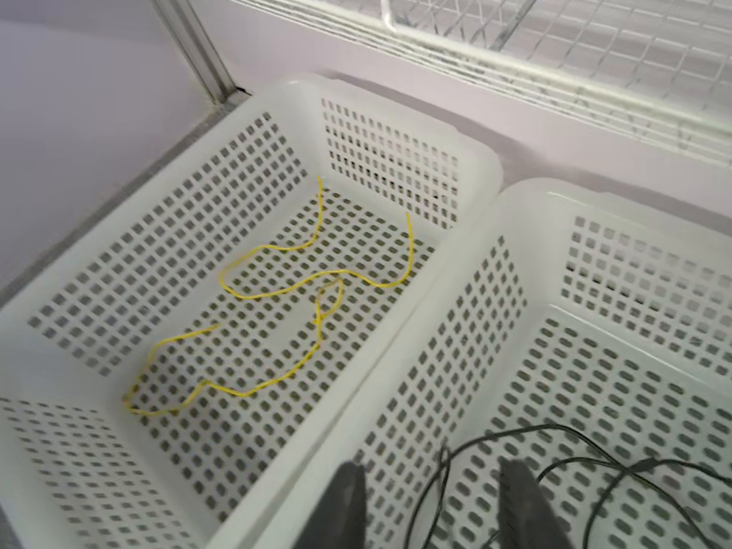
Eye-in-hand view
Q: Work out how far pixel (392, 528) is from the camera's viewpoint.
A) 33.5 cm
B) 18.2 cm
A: A)
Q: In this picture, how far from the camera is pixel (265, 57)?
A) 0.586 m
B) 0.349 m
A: A)
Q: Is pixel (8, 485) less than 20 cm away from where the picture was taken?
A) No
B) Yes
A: A)
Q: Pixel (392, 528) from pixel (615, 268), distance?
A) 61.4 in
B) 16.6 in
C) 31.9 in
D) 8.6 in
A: D)
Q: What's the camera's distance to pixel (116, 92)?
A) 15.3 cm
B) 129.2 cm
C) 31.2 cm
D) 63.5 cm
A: D)
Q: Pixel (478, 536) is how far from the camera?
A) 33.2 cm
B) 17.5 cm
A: A)
